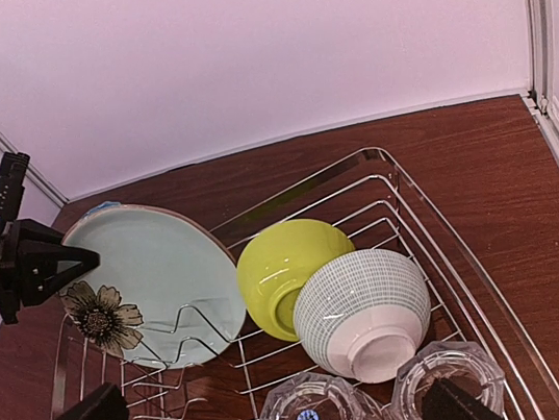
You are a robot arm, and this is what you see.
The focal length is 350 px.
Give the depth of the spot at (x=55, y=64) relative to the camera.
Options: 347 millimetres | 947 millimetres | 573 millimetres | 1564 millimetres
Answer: 573 millimetres
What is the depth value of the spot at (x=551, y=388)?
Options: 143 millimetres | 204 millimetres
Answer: 204 millimetres
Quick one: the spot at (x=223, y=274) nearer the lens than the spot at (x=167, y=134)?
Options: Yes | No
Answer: Yes
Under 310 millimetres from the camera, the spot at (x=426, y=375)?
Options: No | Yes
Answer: Yes
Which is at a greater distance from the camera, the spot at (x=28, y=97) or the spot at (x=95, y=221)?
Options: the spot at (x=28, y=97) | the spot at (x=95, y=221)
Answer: the spot at (x=28, y=97)
